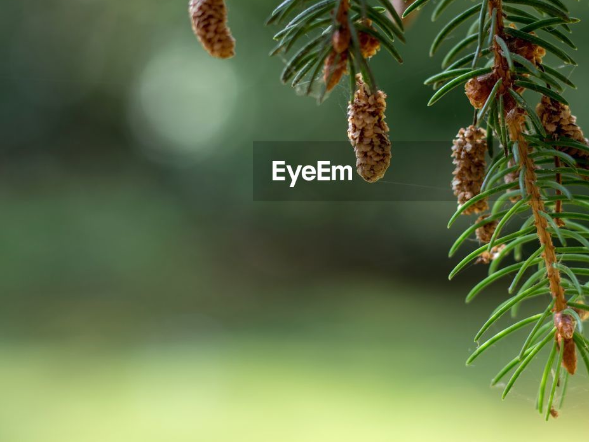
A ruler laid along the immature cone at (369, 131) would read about 25 millimeters.
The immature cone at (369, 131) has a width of 10 millimeters.
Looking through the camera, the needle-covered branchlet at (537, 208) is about 238 millimeters away.
